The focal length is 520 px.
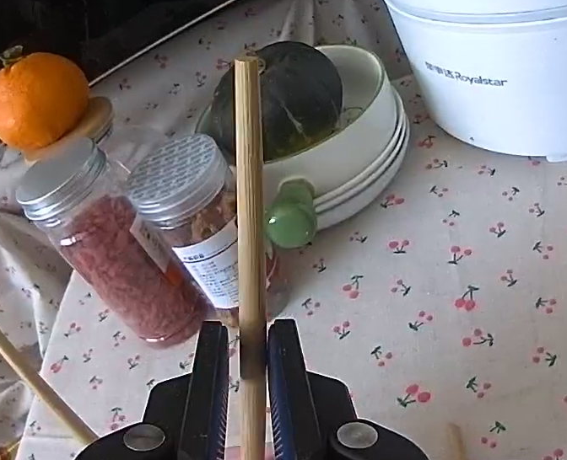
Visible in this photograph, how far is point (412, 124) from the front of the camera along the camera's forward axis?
418 mm

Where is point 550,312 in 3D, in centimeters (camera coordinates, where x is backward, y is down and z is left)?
(-25.7, 4.7, -14.7)

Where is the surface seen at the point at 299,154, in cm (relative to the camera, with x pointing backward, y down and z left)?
(-31.5, -4.6, -1.0)

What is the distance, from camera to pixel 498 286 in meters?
0.284

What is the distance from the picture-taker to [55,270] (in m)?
0.525

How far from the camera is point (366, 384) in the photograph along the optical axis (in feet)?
0.901

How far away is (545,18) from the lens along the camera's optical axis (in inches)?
9.69

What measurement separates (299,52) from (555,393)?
27.3 centimetres

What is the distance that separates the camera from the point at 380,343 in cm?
29.0

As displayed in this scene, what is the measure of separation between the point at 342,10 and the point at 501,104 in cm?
30.4

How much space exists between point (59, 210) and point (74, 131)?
11.9 cm

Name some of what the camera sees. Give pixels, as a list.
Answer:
- pale chopstick [248, 203]

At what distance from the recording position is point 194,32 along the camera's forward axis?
0.507 meters

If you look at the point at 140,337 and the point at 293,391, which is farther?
the point at 140,337

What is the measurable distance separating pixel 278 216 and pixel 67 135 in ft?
0.589

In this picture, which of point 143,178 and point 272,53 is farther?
point 272,53

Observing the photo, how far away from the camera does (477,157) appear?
1.188 ft

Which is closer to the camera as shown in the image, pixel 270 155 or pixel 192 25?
pixel 270 155
